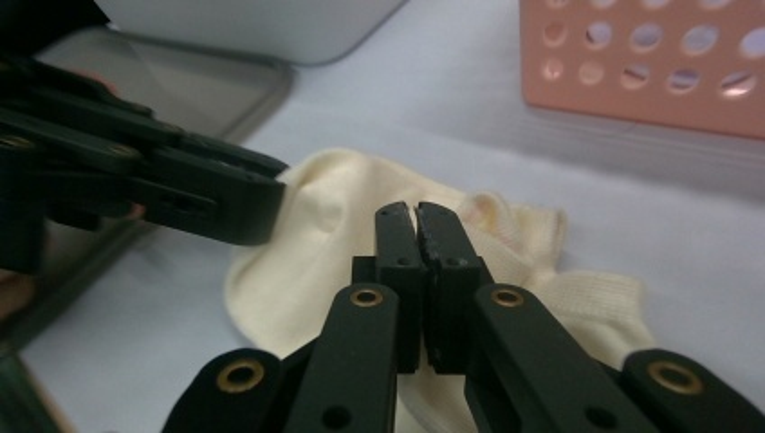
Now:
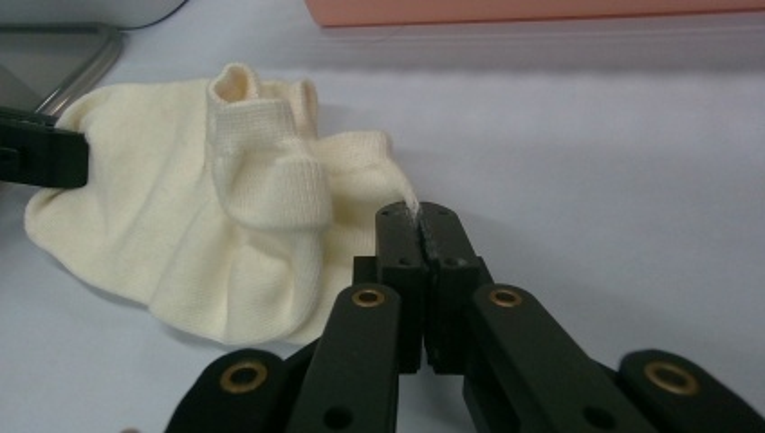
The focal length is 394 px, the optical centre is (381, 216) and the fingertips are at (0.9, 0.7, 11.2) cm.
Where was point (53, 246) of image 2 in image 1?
[235, 307]
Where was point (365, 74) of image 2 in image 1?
[596, 176]
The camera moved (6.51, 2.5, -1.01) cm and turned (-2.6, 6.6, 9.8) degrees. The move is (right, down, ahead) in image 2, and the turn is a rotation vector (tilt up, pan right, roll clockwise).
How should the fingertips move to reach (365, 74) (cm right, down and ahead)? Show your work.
Match in image 1: (596, 176)
Lens distortion: small
Corrected for the turn = (596, 176) rotated by (2.6, -6.6, -9.8) degrees = (531, 130)
Shift in x = 531 − 365 = 166 px
Pixels from centre = 531 − 381 = 150 px
Depth = (focal length × move right − pixels from centre × move ahead) ÷ shift = (394 × 6.51 − 150 × (-1.01)) ÷ 166 = (2564.94 − (-151.5)) ÷ 166 = 2716.44 ÷ 166 = 16.4 cm
Right of the camera = (x − centre x) × depth ÷ focal length = (365 − 381) × 16.4 ÷ 394 = -0.7 cm
Down from the camera = (y − centre y) × depth ÷ focal length = (74 − 216) × 16.4 ÷ 394 = -5.9 cm
Offset = (right, down, depth) − fingertips = (-0.7, -5.9, 16.4) − (0.9, 0.7, 11.2) = (-1.6, -6.6, 5.2) cm
Between the fingers? no
